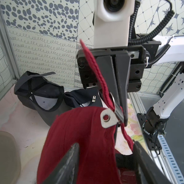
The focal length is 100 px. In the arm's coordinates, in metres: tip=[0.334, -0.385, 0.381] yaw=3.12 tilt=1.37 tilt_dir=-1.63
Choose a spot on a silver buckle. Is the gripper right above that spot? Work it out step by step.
Silver buckle: at (108, 118)
Where the gripper would land: (106, 147)
Offset right in the picture ≈ -0.002 m
Offset up in the picture ≈ 0.016 m
Picture right, in the arm's axes = (cos(yaw), sin(yaw)) = (cos(3.12), sin(3.12)) = (-1.000, 0.022)
Picture up, in the arm's axes = (-sin(yaw), cos(yaw)) = (-0.022, -1.000)
Move = offset right × picture right + offset up × picture up = -0.002 × (-1.000, 0.022) + 0.016 × (-0.022, -1.000) = (0.002, -0.016) m
New position = tip + move = (0.334, -0.385) + (0.002, -0.016) = (0.336, -0.401) m
Length of the move = √(0.002² + (-0.016)²) = 0.016 m
Lined up (within 0.02 m)? 0.016 < 0.02, so yes
